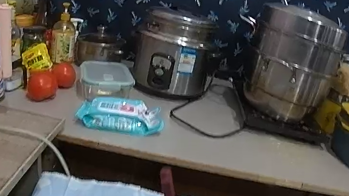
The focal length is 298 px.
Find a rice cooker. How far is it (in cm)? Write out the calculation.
Location: (175, 55)
Opposite edges: (168, 98), (184, 12)
Apparent span = sqrt((184 - 168)^2 + (98 - 12)^2) = 87 px
Physical span ≈ 26.1 cm
Depth = focal length * physical span / apparent span = 298 * 26.1 / 87 = 89.4 cm
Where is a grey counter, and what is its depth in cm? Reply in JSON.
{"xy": [214, 147], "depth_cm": 71.0}
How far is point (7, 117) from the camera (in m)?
0.59
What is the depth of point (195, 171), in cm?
73.5
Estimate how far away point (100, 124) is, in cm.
67.3
